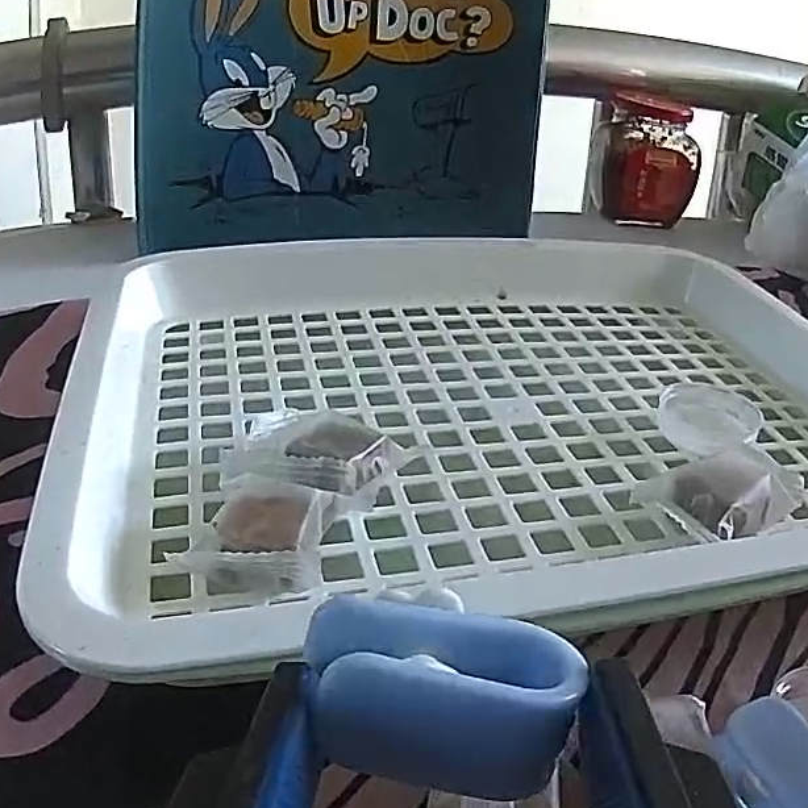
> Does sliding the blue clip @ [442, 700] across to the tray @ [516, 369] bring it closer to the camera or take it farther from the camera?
farther
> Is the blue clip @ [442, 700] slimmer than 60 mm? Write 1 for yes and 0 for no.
1
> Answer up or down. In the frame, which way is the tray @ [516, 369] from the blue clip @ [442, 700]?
up
